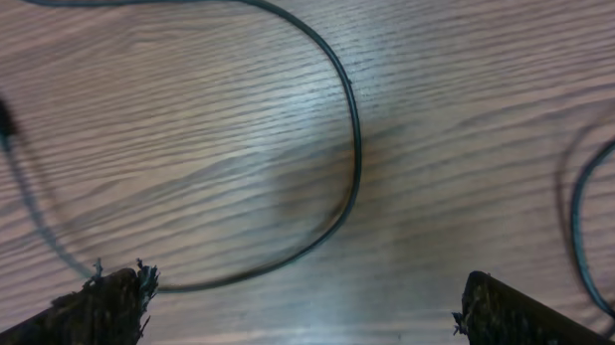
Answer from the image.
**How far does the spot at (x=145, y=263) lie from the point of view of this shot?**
0.224 meters.

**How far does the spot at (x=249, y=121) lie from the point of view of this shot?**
0.200 meters.

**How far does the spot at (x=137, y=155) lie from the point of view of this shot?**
0.212 meters.

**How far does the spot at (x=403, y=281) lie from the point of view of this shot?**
0.205 meters.

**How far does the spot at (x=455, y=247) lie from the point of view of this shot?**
0.198 meters.

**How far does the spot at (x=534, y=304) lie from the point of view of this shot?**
0.071 meters.

